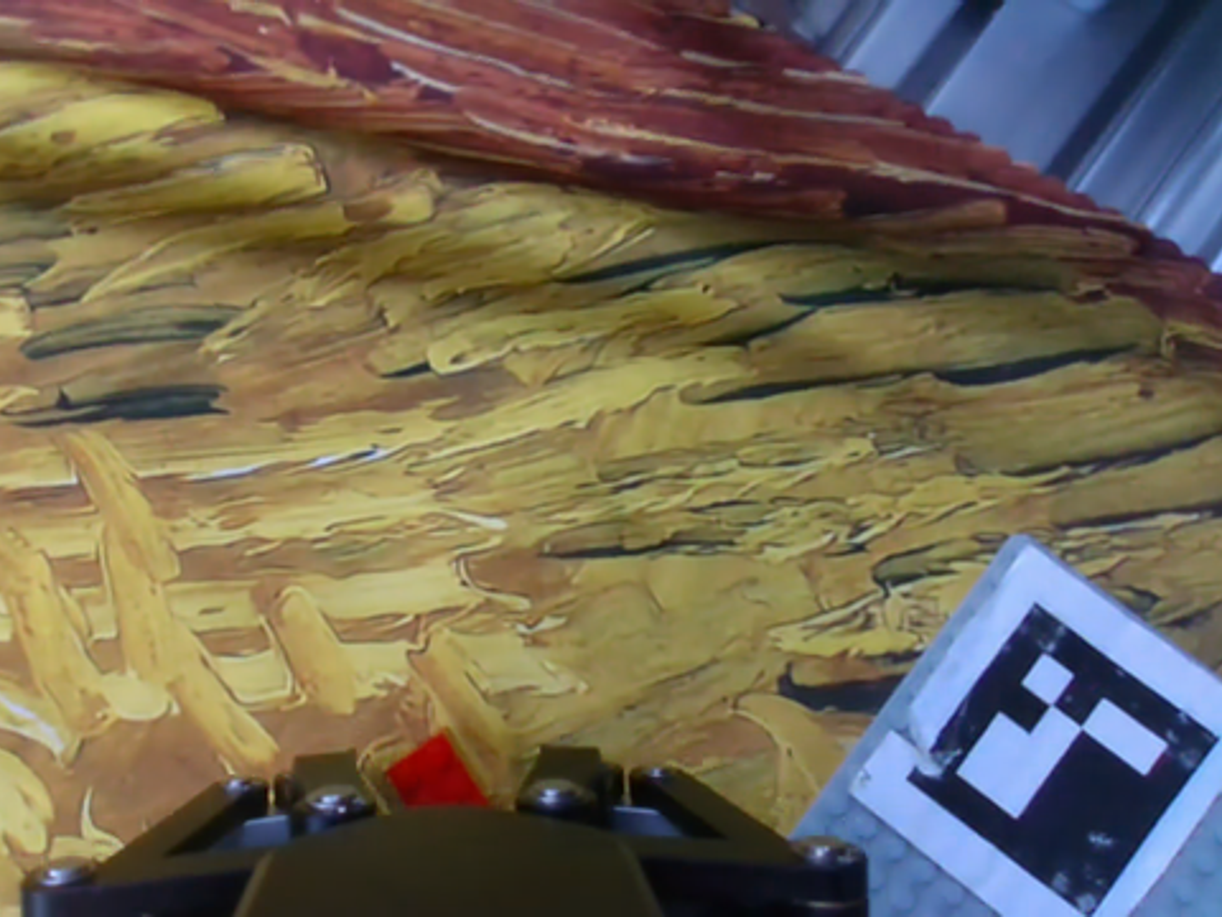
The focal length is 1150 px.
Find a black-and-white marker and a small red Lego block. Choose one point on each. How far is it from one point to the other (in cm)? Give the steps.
Black-and-white marker: at (1055, 773), depth ≈ 26.0 cm
Small red Lego block: at (434, 778), depth ≈ 26.0 cm
Difference in the image plane ≈ 14.0 cm
Depth difference = 26.0 − 26.0 = 0.0 cm
Distance = √(difference in the image plane² + depth difference²) = √(14.0² + 0.0²) = 14.0 cm
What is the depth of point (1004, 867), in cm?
25.9
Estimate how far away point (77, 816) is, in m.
0.27
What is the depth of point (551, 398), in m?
0.28
